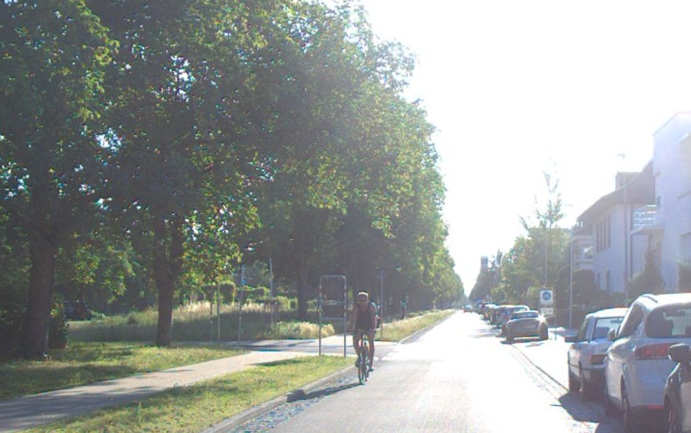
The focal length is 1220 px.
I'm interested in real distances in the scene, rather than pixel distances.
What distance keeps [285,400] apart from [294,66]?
46.5ft

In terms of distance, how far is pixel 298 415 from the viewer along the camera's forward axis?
16.2 meters

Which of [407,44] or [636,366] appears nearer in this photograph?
[636,366]

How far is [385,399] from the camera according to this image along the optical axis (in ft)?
62.1

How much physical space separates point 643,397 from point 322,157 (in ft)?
65.8

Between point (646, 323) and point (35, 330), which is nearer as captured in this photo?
point (646, 323)

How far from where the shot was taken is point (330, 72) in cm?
3250

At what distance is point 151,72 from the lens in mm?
23553

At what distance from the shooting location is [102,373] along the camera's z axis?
2306 centimetres

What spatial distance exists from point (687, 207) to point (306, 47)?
24.2 m

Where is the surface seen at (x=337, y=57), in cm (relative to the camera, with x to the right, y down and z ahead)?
(-21, -413, 3364)

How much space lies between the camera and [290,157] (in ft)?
106

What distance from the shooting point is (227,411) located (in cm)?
1586

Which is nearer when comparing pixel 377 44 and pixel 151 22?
pixel 151 22

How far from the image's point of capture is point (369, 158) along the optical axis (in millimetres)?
33157

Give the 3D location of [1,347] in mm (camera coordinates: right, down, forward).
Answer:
(-7122, 2586, 25420)

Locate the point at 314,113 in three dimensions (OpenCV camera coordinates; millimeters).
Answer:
(-839, -2663, 33561)

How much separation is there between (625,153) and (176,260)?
20.0 m

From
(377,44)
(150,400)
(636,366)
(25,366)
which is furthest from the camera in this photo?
(377,44)

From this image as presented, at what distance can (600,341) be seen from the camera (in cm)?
1888

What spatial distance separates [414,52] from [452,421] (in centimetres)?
2009

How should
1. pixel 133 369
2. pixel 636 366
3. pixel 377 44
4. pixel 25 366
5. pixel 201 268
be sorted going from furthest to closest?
1. pixel 201 268
2. pixel 377 44
3. pixel 133 369
4. pixel 25 366
5. pixel 636 366

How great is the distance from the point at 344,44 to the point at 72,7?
18.2 meters
